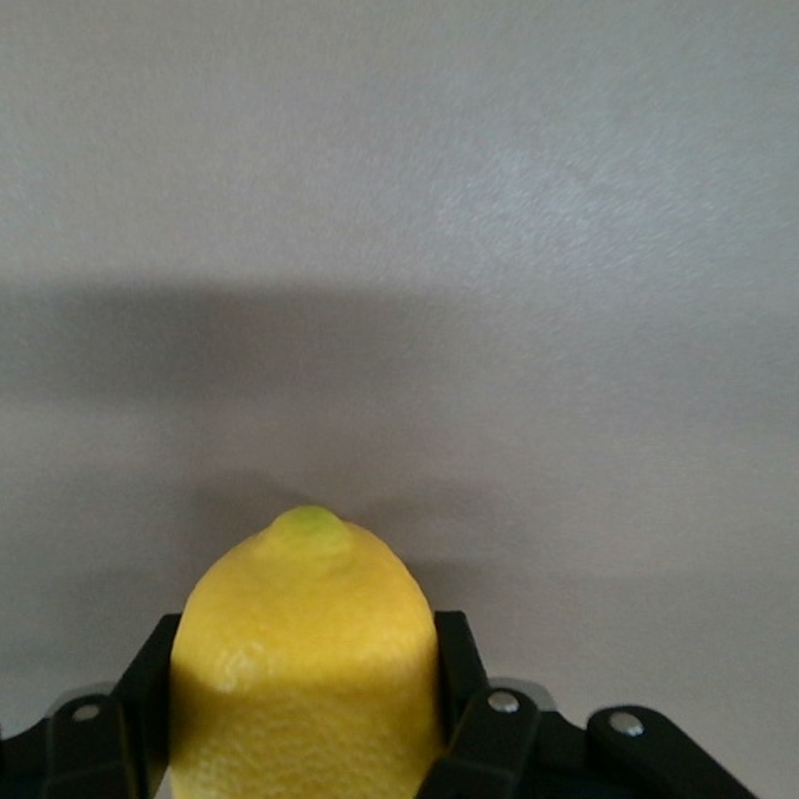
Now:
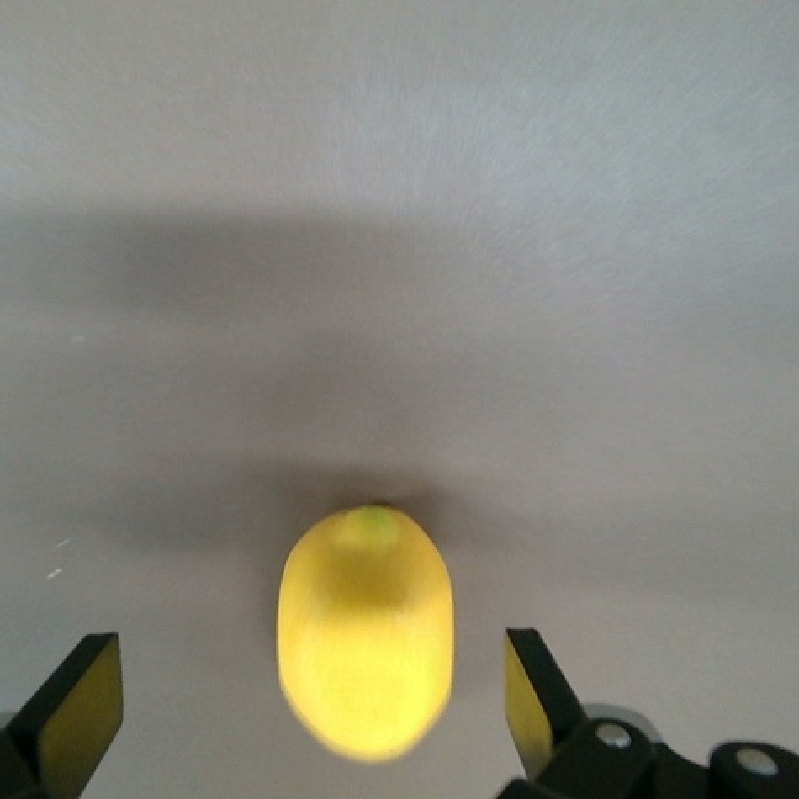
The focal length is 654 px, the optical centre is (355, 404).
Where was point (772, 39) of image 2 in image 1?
out of view
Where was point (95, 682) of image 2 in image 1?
on the gripper
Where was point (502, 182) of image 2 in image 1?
[435, 82]
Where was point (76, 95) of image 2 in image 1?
out of view
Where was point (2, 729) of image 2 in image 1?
on the gripper
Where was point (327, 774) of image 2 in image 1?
out of view
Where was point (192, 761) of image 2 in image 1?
out of view
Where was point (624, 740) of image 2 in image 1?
on the gripper
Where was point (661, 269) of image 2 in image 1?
[644, 191]
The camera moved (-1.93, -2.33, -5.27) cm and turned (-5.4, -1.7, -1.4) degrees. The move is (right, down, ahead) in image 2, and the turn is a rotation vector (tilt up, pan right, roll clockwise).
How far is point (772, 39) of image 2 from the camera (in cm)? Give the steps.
Match in image 1: out of view, so can't triangulate
Depth ~ 18.5 cm
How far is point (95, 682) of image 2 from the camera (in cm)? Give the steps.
Match in image 1: it moves with the camera, so can't triangulate
Depth ~ 13.4 cm
